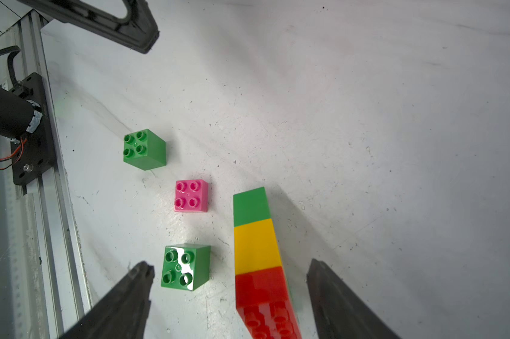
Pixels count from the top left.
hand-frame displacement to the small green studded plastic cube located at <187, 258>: 40 mm to the left; 66 mm down; 61 mm forward.
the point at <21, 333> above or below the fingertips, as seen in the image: Below.
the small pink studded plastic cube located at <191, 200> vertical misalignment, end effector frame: 43 mm down.
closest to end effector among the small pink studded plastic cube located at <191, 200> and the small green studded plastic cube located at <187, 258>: The small green studded plastic cube.
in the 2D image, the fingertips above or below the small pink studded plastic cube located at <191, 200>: Below.
